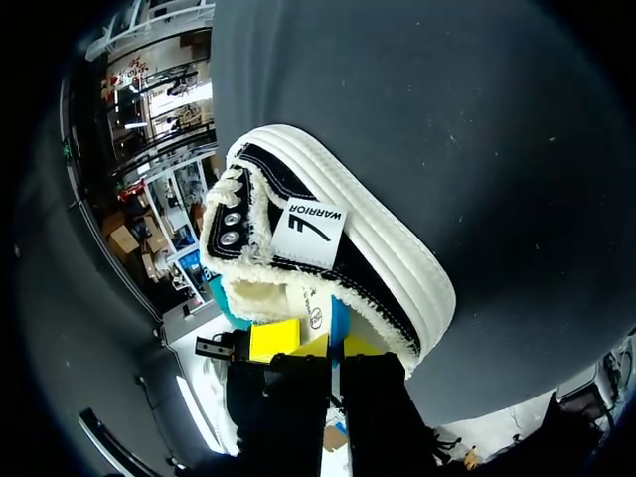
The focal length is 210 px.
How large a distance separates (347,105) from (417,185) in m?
0.067

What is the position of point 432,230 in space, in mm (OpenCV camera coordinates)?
(55, -12, 104)

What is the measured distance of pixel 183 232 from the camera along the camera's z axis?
223.6cm

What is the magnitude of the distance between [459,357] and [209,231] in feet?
0.621

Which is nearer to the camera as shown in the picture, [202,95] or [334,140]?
[334,140]

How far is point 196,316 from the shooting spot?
3.016 metres

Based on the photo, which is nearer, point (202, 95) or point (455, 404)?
point (455, 404)

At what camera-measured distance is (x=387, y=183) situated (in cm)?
11.6

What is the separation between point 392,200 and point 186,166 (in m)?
2.745

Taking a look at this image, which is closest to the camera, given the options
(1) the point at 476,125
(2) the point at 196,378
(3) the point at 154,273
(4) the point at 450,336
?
(1) the point at 476,125

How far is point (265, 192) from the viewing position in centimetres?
12.5

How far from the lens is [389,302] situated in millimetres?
91

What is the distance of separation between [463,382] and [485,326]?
0.231ft

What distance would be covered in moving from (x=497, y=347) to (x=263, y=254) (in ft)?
0.483

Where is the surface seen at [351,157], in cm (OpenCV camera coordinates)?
(1.3, -6.3, 12.8)

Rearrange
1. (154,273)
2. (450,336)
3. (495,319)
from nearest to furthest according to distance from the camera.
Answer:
1. (495,319)
2. (450,336)
3. (154,273)

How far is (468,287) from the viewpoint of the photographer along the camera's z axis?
0.321 ft

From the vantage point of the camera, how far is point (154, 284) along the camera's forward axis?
8.227 ft

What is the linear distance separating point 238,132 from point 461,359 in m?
0.405

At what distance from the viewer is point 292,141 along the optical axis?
0.138 meters

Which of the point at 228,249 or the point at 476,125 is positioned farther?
the point at 228,249

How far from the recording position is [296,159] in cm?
12.9

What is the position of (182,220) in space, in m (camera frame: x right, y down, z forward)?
(-1.865, -0.409, 2.109)
